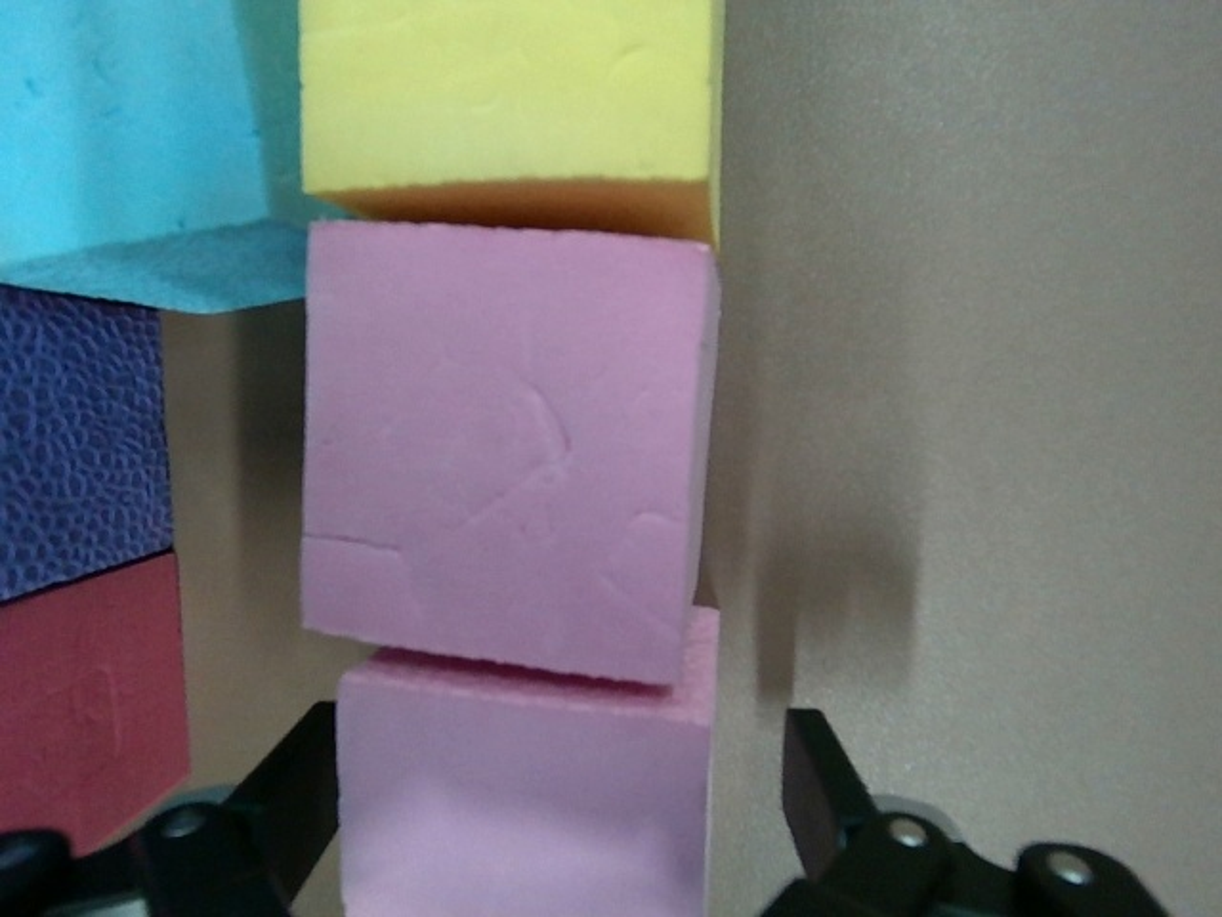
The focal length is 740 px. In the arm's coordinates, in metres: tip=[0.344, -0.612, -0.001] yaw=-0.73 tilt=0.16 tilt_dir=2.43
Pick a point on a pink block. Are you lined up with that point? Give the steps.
Pink block: at (527, 791)
Where the gripper would land: (570, 746)
Offset right in the image ≈ 0.005 m, ignoring height (the point only appears left of the landing spot because of the viewpoint)
Offset up in the image ≈ 0.017 m, ignoring height (the point only appears below the landing spot because of the viewpoint)
Image right, in the arm's axes = (cos(yaw), sin(yaw)) = (cos(-0.73), sin(-0.73)) = (0.745, -0.667)
Image up, in the arm's axes = (-sin(yaw), cos(yaw)) = (0.667, 0.745)
Move = offset right · image right + offset up · image up = 0.005 · (0.745, -0.667) + 0.017 · (0.667, 0.745) = (0.015, 0.009) m
Goal = tip + move = (0.344, -0.612) + (0.015, 0.009) = (0.359, -0.603) m
Distance to move = √(0.015² + 0.009²) = 0.017 m
Lined up (within 0.02 m)? 0.017 < 0.02, so yes
